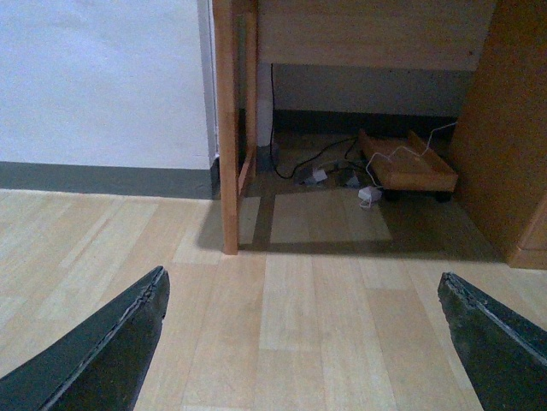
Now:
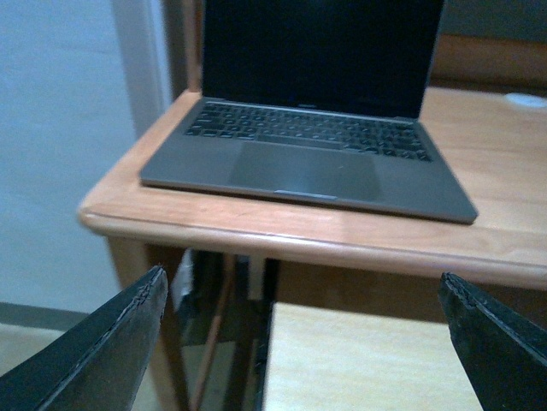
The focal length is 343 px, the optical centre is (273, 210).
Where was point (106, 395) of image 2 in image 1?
on the gripper
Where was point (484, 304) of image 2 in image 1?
on the gripper
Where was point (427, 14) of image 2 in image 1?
out of view
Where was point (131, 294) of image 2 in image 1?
on the gripper
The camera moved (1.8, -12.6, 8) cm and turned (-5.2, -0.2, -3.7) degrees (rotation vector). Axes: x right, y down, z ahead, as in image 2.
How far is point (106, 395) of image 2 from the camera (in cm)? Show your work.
Match in image 1: it moves with the camera, so can't triangulate
Depth by eye ~ 7.1 cm
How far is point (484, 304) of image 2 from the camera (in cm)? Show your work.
Match in image 1: it moves with the camera, so can't triangulate
Depth by eye ~ 8.2 cm
